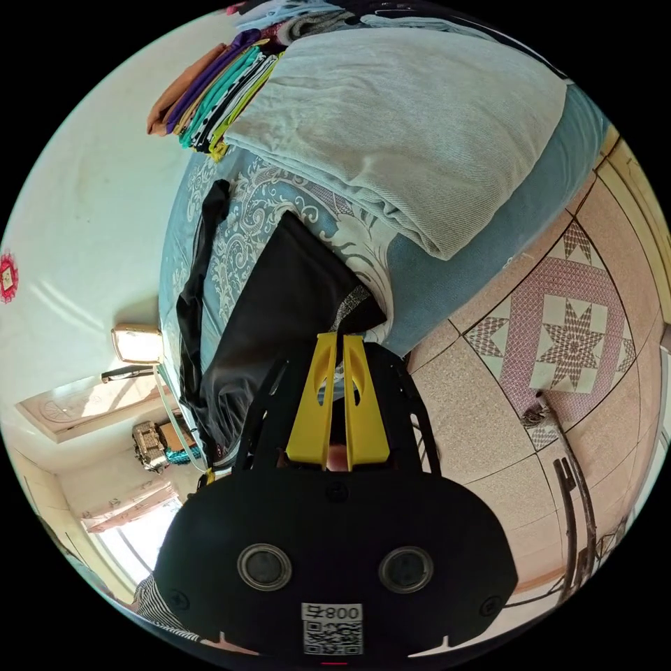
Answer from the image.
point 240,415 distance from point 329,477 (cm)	46
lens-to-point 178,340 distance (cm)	73
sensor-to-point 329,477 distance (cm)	5
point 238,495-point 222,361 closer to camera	point 238,495
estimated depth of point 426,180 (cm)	11
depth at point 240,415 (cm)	42
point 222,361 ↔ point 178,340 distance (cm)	56
